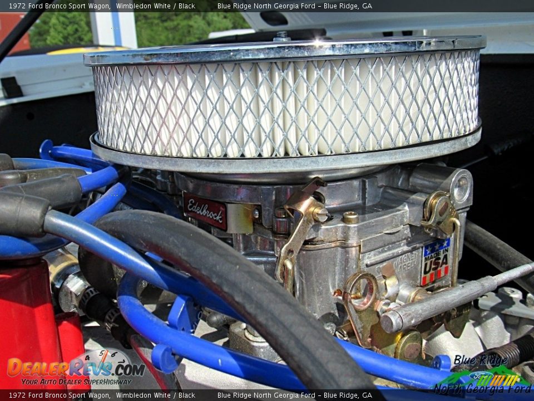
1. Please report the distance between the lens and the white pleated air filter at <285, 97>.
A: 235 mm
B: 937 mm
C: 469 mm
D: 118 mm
C
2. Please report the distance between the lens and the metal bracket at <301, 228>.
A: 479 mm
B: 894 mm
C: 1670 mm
A
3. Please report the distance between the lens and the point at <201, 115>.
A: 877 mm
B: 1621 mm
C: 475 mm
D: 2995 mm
C
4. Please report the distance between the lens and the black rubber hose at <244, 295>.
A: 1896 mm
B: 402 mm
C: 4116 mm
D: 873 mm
B
